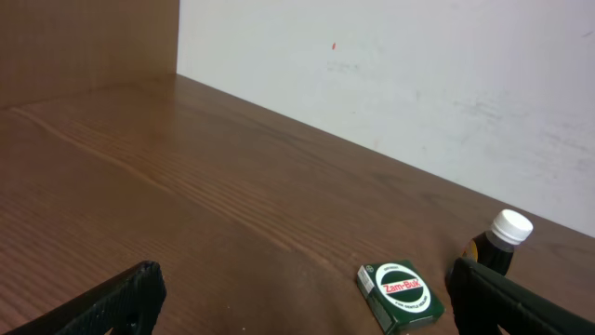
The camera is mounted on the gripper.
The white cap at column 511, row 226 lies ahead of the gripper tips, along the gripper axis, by 0.16 meters.
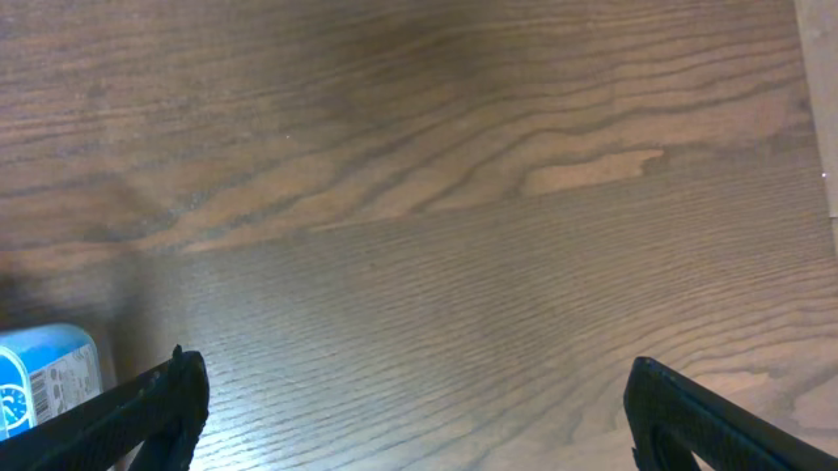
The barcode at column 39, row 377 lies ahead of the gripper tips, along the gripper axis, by 0.08 meters.
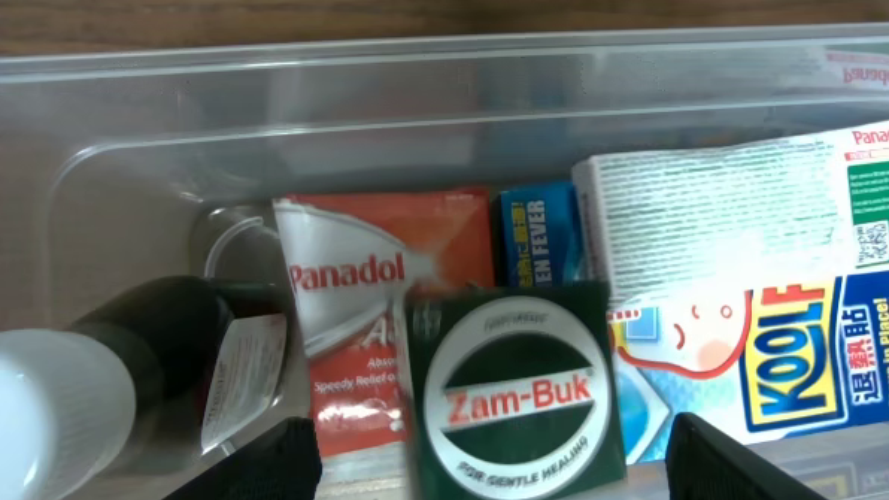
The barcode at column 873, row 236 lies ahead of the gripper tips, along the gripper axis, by 0.07 meters.
